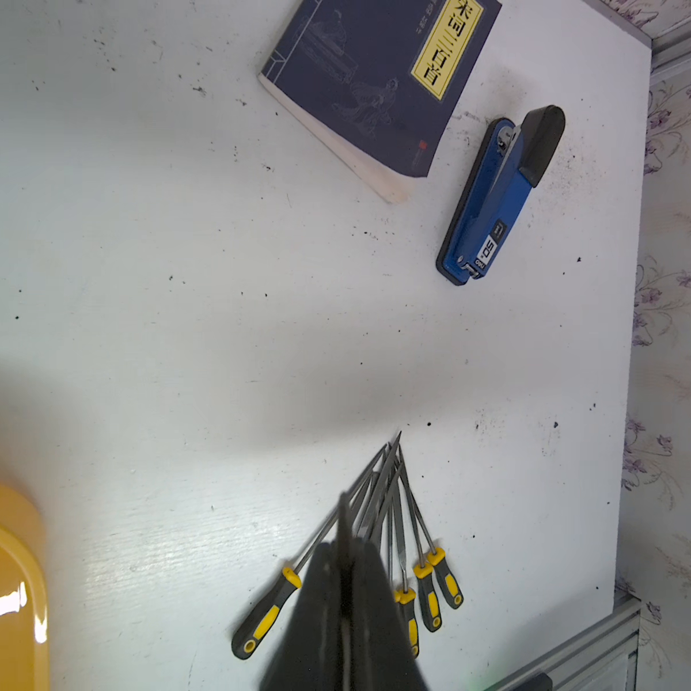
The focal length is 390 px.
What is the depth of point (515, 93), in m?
0.39
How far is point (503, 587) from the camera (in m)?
0.43
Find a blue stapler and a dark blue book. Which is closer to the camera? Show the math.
Blue stapler: at (517, 150), depth ≈ 33.3 cm
Dark blue book: at (368, 68), depth ≈ 28.7 cm
Depths: 28.7 < 33.3
Answer: dark blue book
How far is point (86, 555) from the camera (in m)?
0.23
